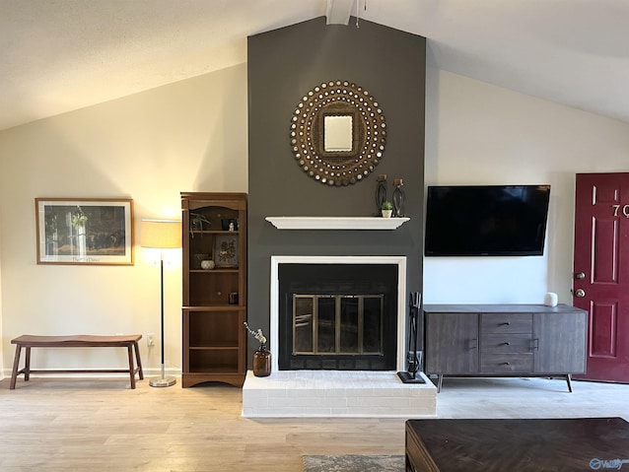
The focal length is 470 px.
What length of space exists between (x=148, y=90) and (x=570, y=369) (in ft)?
15.3

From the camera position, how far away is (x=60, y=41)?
3.13 meters

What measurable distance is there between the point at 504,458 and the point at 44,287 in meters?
4.29

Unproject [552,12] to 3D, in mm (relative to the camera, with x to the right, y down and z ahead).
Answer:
(1505, -1414, 2972)

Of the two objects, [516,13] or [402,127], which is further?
[402,127]

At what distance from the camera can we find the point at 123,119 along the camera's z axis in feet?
14.9

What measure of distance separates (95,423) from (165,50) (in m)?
2.93

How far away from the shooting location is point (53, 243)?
4.54m

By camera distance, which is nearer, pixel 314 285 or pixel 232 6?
pixel 232 6

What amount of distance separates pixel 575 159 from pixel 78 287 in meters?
4.96

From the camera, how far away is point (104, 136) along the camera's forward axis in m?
4.54

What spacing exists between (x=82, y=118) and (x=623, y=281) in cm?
535

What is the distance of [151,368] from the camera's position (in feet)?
15.2

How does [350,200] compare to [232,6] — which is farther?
[350,200]

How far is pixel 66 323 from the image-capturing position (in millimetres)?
4589

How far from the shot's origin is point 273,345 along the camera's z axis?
161 inches

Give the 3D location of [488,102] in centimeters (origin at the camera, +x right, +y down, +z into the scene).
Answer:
(168, -128, 454)

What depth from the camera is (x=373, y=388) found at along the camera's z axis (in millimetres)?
3688

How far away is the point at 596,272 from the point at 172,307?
4.09 meters

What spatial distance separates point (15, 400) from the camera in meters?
3.95

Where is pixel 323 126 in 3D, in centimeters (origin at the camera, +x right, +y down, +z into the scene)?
(8, -93, 401)
